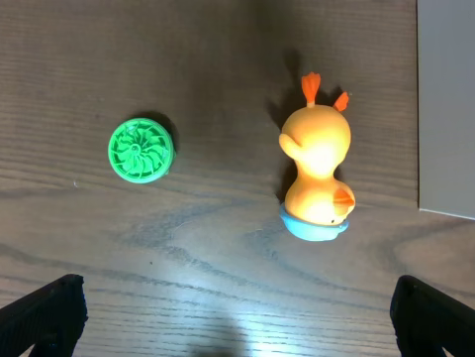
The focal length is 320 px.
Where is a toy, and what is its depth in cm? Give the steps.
Position in the image: (316, 208)
Opposite edges: (315, 73), (318, 240)
Size in pixels = sqrt((318 - 315)**2 + (240 - 73)**2) = 167 px
True size ~ 12.3 cm
Depth = focal length * true size / size in pixels = 320 * 12.3 / 167 = 23.6 cm
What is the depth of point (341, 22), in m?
0.281
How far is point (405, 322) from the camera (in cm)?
8.8
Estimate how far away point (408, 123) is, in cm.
28.2
